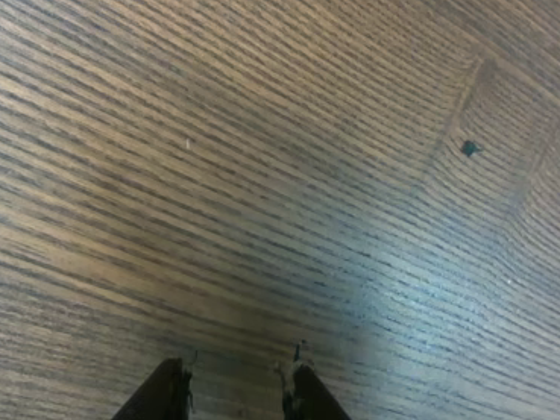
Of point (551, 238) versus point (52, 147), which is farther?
point (551, 238)

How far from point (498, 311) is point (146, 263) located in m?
0.12

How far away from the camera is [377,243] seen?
0.14 m

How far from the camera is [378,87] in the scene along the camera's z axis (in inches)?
5.13

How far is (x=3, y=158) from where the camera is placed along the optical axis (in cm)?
9.6

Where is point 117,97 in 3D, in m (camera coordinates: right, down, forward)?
(-0.035, -0.024, 0.103)

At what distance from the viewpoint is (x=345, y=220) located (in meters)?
0.13

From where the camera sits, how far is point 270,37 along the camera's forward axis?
0.12 metres

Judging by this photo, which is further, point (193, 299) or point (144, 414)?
point (193, 299)

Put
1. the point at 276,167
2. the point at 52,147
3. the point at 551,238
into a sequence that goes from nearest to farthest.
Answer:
1. the point at 52,147
2. the point at 276,167
3. the point at 551,238

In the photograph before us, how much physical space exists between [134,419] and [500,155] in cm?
13.0

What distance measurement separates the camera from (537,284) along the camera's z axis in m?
0.17

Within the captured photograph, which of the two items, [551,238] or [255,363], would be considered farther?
[551,238]

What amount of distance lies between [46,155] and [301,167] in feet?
0.20

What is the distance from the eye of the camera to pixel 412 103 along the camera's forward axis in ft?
0.45

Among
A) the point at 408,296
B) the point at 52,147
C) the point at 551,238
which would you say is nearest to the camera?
the point at 52,147

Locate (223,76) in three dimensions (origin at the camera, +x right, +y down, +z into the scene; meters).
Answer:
(-0.013, -0.031, 0.112)

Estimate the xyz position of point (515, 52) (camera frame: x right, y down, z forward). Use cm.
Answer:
(6.8, -4.6, 14.8)

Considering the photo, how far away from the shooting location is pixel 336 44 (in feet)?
0.40

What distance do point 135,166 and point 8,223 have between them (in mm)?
29

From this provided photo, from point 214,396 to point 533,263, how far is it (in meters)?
0.11

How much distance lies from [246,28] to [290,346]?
0.268ft

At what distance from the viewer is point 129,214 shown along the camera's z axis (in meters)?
0.11
